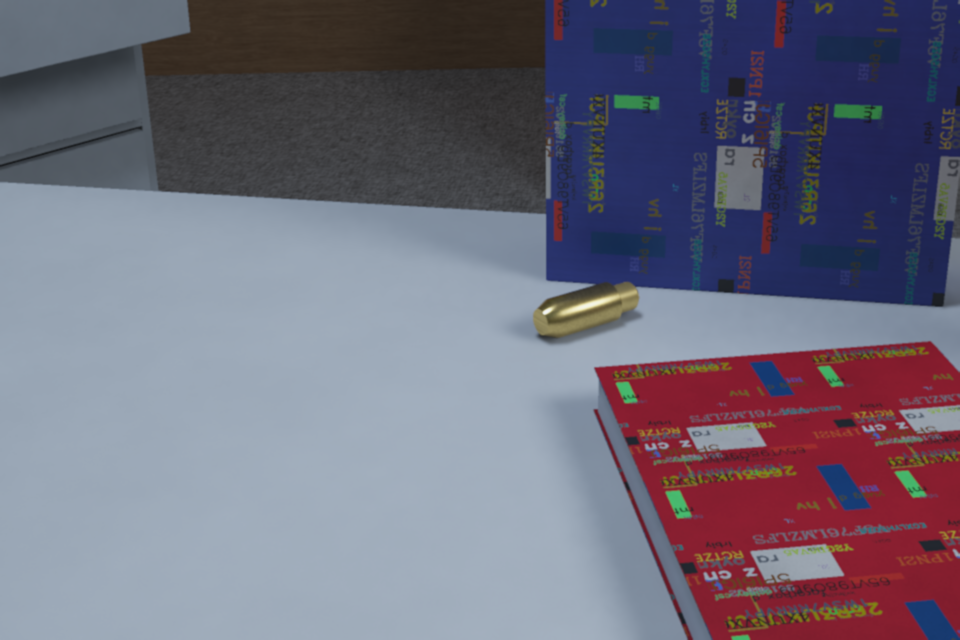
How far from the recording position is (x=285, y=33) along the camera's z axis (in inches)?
136.26

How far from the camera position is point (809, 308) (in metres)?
0.729

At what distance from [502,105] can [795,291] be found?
2.539m

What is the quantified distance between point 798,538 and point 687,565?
0.138 feet

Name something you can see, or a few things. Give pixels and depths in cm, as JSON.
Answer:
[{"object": "plug", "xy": [584, 308], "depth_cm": 69.9}]

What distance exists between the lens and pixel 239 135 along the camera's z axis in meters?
3.087

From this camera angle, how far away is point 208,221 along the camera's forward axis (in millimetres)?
850

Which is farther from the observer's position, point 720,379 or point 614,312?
point 614,312

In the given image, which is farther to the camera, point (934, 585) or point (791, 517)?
point (791, 517)

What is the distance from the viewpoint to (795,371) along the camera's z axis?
0.624 meters

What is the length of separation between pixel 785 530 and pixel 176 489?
0.771 ft

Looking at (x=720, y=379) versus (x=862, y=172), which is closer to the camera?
(x=720, y=379)

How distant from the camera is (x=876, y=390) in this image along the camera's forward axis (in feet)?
1.992

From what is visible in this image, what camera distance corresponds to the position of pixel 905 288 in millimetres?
726

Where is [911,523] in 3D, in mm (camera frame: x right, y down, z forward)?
(149, 70, 519)

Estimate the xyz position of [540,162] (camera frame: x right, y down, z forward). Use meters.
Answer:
(0.116, -0.303, 2.898)

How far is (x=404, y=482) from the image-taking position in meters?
0.591

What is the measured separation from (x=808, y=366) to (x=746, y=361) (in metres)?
0.025
